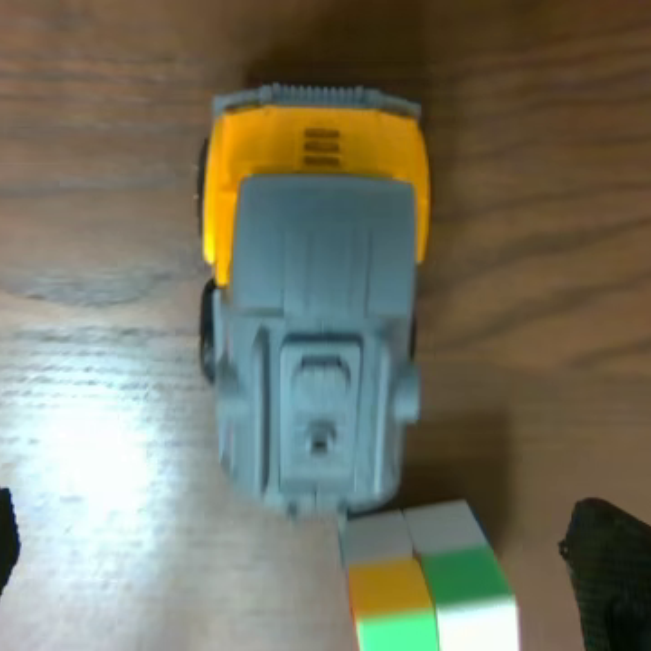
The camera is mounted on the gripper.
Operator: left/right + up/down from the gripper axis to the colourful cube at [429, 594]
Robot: 4.4 cm right, 8.0 cm down
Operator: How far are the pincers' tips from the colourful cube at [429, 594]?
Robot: 10.8 cm
